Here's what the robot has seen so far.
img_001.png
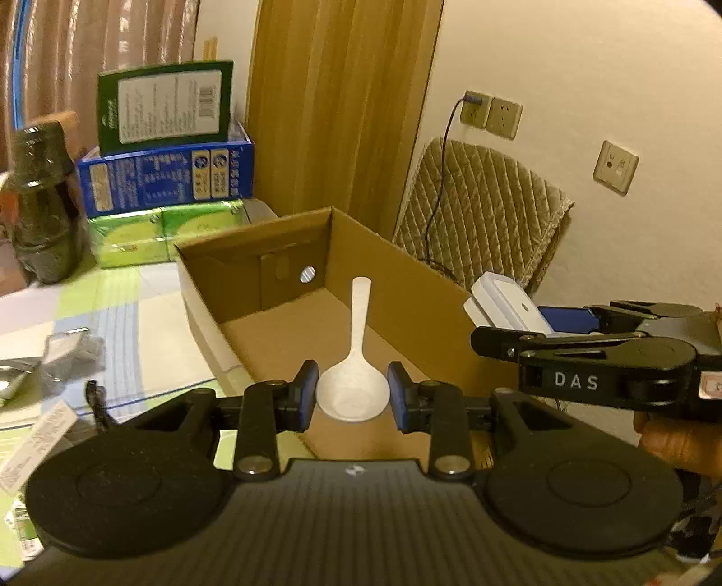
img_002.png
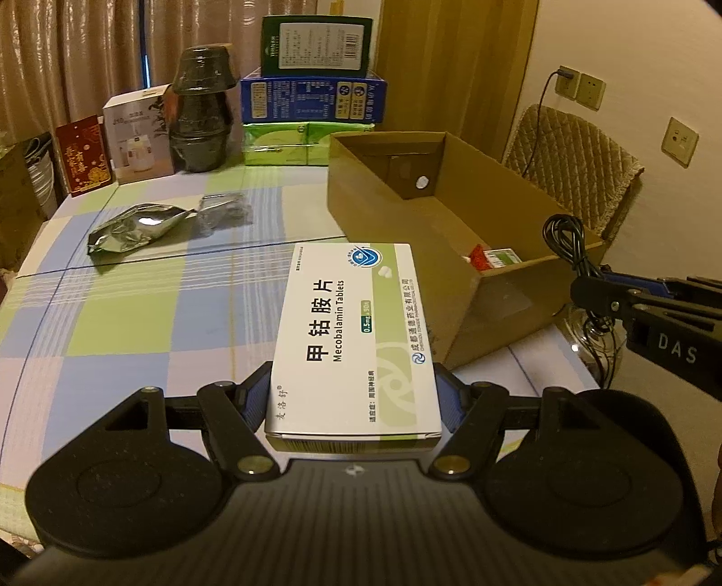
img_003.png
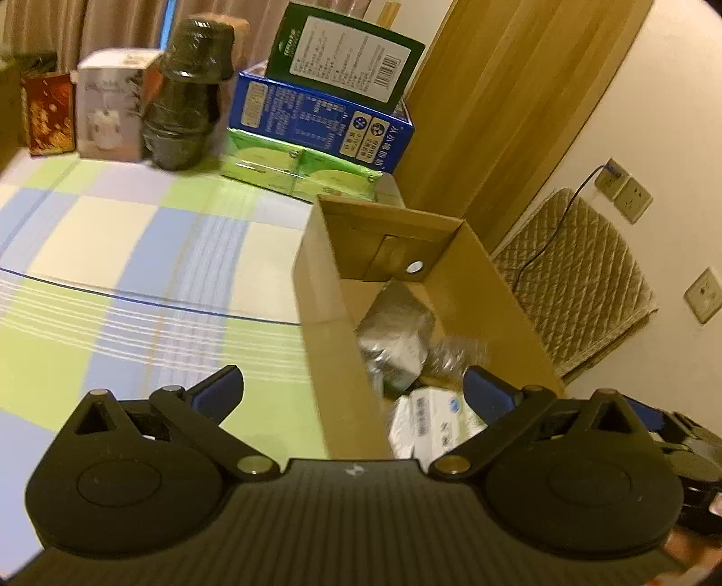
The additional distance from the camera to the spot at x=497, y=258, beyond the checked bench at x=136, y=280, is 55.2 cm.
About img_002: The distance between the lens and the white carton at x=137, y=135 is 51.3 cm.
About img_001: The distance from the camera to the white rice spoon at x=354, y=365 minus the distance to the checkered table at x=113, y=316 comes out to -23.2 cm.
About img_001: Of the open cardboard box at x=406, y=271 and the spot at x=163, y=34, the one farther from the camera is the spot at x=163, y=34.
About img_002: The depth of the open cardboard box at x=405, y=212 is 30.8 cm.
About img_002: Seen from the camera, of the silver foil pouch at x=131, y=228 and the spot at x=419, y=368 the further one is the silver foil pouch at x=131, y=228.
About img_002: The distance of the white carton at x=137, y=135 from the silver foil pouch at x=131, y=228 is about 26.3 cm.
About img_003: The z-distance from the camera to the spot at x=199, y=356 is 32.0 cm.
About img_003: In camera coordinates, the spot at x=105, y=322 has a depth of 29.5 cm.
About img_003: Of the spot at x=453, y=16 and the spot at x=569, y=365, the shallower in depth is the spot at x=453, y=16.
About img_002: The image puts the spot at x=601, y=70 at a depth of 54.9 cm.
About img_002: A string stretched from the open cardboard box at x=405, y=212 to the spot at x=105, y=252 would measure 44.4 cm.
